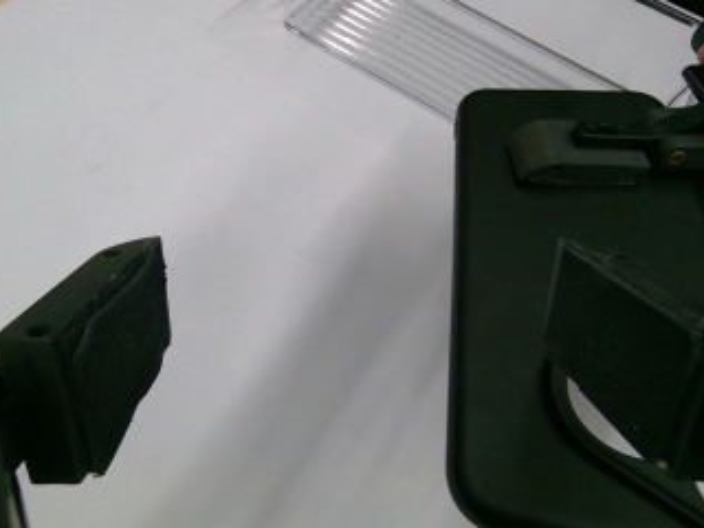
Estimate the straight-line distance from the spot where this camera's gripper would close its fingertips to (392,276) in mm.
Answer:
150

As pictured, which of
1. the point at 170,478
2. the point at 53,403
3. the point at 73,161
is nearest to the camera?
the point at 53,403

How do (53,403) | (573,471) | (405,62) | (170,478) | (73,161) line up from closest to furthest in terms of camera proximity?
(53,403)
(573,471)
(170,478)
(73,161)
(405,62)

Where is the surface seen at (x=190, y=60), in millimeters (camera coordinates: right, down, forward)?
(-107, -134, 309)

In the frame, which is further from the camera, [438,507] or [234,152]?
[234,152]

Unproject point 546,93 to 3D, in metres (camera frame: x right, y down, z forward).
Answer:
(0.078, -0.069, 0.196)

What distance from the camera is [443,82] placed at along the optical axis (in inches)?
13.33

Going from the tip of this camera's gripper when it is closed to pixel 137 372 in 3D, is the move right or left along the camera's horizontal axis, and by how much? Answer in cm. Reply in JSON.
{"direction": "left", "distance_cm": 4.2}

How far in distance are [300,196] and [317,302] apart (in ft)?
0.217

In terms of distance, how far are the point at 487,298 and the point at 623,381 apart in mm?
65

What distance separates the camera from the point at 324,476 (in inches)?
8.18

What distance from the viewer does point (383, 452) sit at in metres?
0.217

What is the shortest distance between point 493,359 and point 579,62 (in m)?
0.339

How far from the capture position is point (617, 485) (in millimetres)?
113

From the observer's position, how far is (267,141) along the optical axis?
0.289 meters

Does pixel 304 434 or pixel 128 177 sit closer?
pixel 304 434

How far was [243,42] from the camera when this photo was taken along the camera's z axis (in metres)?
0.324

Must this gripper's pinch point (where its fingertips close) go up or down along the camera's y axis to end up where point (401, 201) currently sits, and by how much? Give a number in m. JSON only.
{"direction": "up", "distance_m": 0.039}

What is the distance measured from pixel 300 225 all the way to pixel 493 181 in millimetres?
126

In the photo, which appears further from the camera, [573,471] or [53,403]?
[573,471]

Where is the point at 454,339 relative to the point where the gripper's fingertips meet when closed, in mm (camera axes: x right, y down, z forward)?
(24, 19, 22)

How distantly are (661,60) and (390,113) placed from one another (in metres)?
0.247

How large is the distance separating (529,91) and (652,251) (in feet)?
0.276

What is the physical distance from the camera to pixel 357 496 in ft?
0.678

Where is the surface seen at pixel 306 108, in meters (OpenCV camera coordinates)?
(-0.029, -0.100, 0.306)

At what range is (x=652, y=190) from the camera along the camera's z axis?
0.539ft

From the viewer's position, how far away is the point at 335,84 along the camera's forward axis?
0.321 metres
